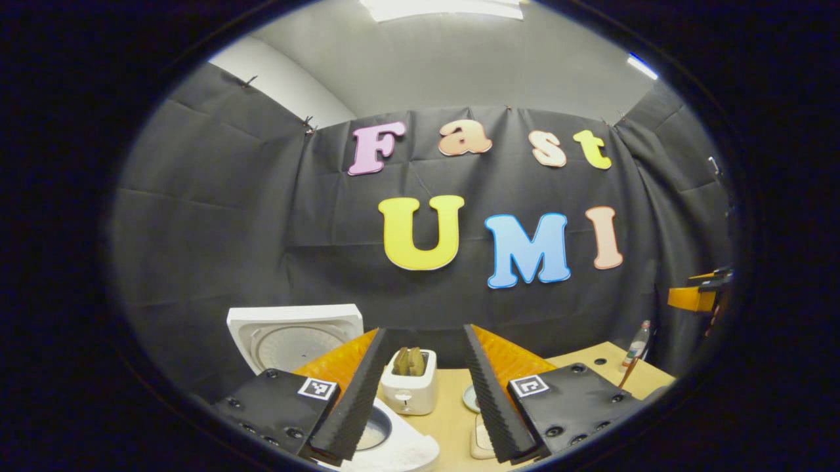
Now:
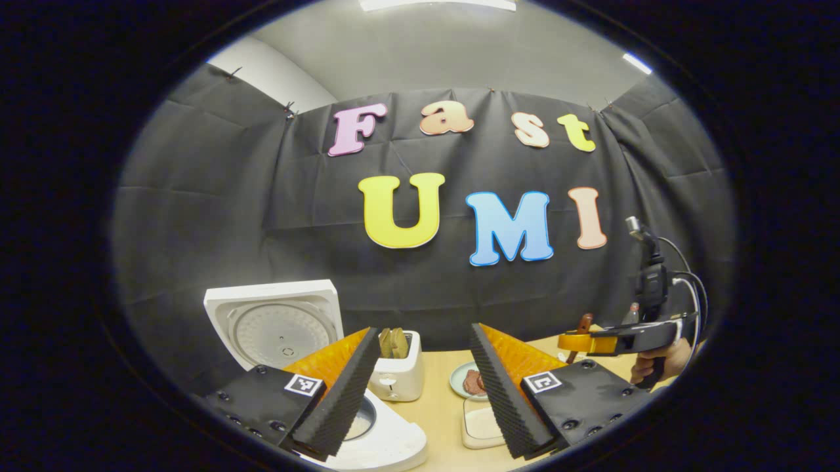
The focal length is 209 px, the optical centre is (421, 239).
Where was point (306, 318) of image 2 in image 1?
[329, 339]
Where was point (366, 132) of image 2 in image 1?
[385, 152]
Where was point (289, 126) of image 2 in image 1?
[308, 142]
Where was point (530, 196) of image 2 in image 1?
[548, 218]
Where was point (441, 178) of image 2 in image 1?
[460, 201]
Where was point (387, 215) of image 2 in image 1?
[407, 237]
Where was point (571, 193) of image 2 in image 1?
[588, 213]
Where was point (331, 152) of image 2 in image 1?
[350, 171]
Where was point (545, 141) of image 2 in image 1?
[562, 161]
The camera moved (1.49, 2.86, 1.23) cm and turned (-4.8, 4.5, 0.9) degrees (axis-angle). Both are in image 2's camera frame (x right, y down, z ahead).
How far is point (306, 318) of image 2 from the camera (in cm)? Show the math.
Match in image 1: (329, 339)
Lens distortion: too large to triangulate
Depth ≈ 32.0 cm
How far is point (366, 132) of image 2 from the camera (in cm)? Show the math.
Match in image 1: (385, 152)
Lens distortion: too large to triangulate
Depth ≈ 89.2 cm
